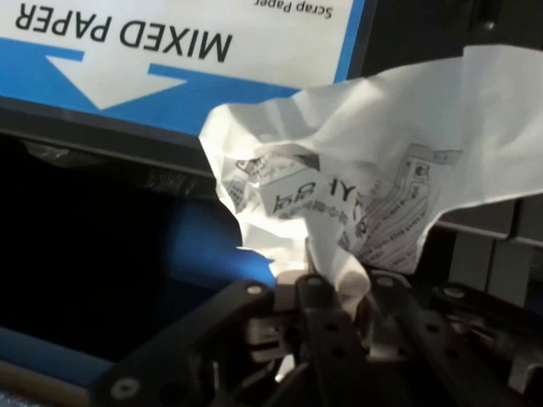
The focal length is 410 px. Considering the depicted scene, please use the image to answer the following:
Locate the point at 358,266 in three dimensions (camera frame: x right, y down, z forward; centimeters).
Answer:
(2.8, 2.0, 13.5)

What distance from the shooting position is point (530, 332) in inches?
4.14

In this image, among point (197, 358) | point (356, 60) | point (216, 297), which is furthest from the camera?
point (356, 60)

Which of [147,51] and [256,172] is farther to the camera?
[147,51]

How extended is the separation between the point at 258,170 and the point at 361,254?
0.048 meters

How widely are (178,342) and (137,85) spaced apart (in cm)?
19.5

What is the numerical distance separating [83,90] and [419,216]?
0.212 m

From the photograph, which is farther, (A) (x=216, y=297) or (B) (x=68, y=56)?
(B) (x=68, y=56)

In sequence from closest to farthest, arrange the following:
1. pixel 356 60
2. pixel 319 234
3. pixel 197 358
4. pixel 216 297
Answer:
1. pixel 197 358
2. pixel 216 297
3. pixel 319 234
4. pixel 356 60

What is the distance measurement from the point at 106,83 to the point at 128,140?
40 millimetres

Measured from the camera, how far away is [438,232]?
0.245 meters

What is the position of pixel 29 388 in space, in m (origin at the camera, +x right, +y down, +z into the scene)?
(-0.137, 0.105, 0.229)

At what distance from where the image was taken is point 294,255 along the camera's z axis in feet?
0.499

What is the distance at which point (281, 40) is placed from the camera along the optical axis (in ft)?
0.805

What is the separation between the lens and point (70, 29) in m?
0.261

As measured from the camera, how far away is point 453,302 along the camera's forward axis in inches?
4.67

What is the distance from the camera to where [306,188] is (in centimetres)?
14.7

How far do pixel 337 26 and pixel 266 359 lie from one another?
19.6 centimetres

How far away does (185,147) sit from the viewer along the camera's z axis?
24.1 cm

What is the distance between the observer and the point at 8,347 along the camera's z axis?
253mm

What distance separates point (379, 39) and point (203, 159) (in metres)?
0.121

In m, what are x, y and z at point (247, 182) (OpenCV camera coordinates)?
(-0.009, -0.008, 0.152)

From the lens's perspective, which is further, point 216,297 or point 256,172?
point 256,172
